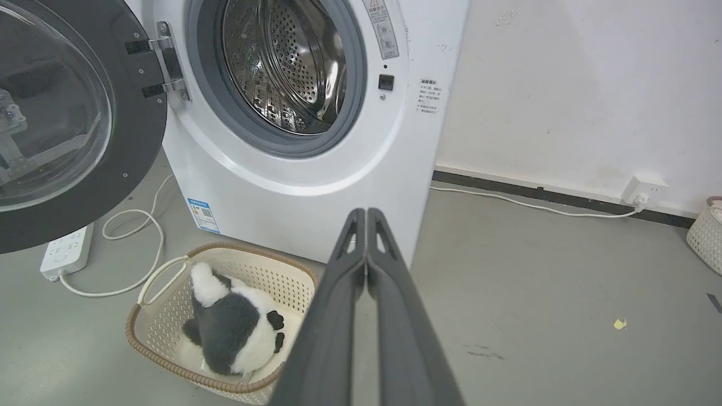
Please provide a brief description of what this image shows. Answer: A gripper points toward a white front-loading washing machine with its door open, beside a basket holding a plush toy on a grey floor.
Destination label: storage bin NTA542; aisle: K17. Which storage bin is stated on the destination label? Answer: NTA542
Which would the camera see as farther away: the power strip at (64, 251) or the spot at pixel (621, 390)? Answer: the power strip at (64, 251)
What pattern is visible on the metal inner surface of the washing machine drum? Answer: Small round perforations
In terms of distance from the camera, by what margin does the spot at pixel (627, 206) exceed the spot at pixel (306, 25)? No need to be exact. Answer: about 0.15 m
